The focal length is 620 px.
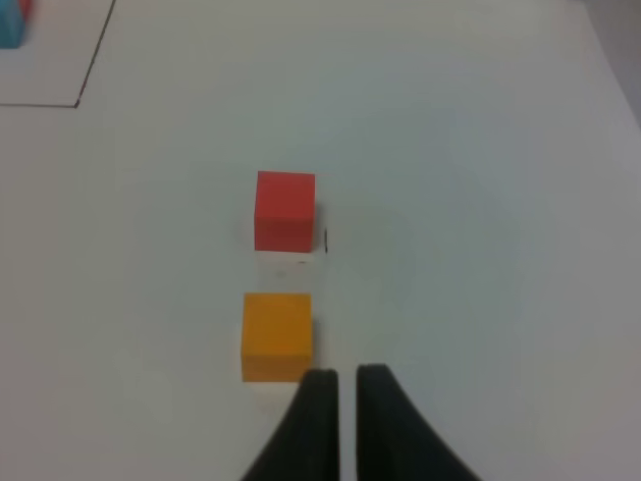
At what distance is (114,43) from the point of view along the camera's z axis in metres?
0.57

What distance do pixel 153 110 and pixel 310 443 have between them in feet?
1.55

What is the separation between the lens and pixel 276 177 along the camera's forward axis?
427 mm

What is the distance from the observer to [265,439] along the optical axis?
354mm

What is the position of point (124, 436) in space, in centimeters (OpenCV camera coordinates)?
(-10.9, 10.9, 34.9)

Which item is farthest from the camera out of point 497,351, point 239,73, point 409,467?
point 239,73

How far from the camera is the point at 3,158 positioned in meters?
0.47

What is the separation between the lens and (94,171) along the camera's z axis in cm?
47.1

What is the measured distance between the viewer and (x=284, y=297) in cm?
37.1

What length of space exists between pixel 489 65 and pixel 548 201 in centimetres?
17.2

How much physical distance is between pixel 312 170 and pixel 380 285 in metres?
0.12

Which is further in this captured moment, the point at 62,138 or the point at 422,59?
the point at 422,59

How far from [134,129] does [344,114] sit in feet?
0.57

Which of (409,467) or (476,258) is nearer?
(409,467)

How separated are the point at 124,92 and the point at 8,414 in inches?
11.26

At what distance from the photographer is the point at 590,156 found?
0.52 m

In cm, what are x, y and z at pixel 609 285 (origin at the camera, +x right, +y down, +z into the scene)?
(20.3, 3.2, 43.9)

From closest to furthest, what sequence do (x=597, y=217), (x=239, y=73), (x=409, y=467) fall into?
(x=409, y=467) < (x=597, y=217) < (x=239, y=73)

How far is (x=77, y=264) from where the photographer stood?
41.8 cm

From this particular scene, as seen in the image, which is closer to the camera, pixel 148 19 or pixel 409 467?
pixel 409 467

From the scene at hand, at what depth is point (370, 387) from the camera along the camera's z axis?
0.343ft

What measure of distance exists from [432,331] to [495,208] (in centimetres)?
12.7

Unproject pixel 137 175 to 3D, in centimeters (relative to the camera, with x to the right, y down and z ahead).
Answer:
(-13.9, -4.9, 47.2)
